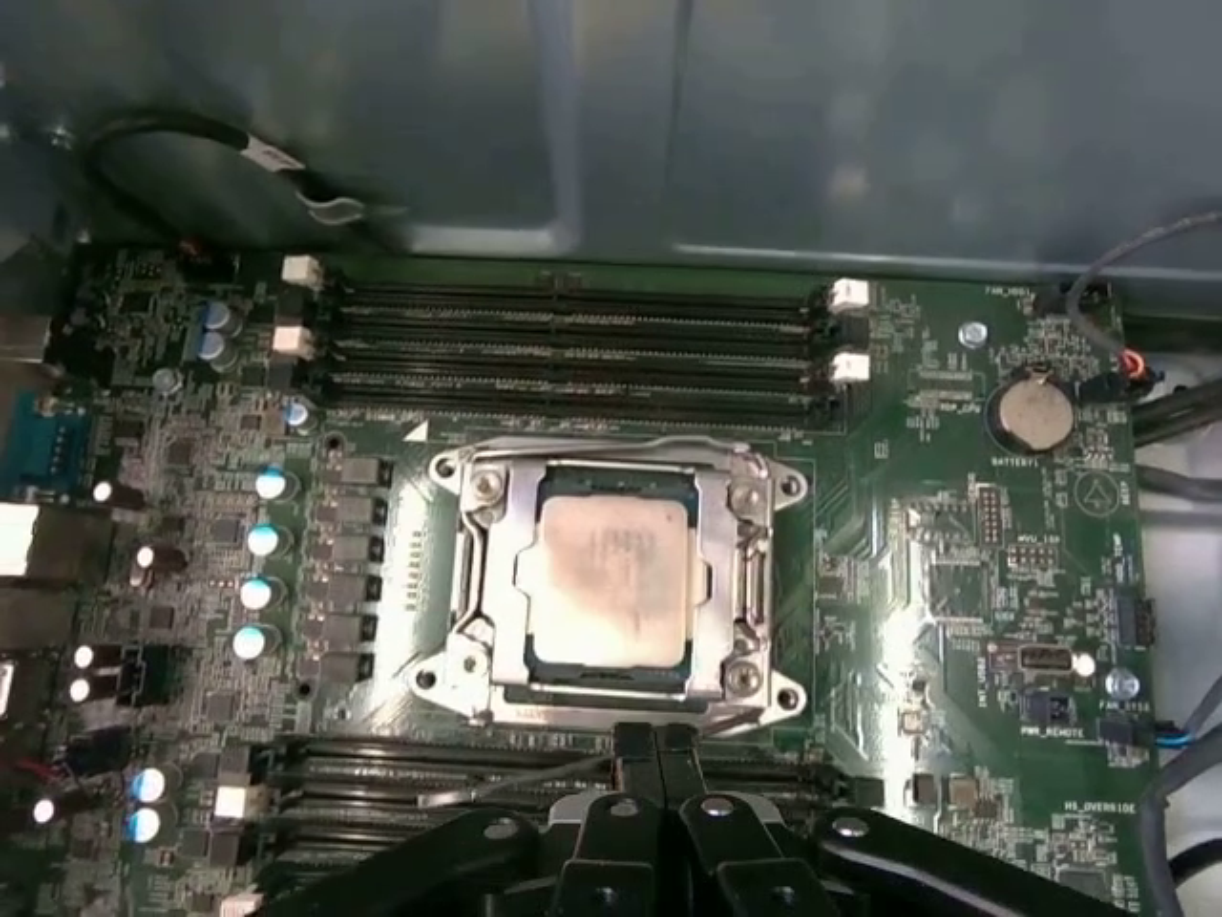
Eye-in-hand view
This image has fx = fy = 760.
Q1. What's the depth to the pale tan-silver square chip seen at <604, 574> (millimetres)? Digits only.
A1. 194

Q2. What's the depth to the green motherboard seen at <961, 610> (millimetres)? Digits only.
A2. 200

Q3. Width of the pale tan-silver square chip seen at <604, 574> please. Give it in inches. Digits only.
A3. 1.8

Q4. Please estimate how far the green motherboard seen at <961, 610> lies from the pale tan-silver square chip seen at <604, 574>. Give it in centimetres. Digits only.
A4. 9.6

